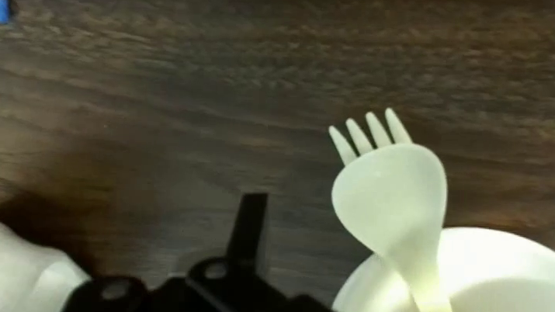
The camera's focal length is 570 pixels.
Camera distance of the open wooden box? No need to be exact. This image doesn't seem to have an open wooden box in it.
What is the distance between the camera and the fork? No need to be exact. Looks like 19 centimetres.
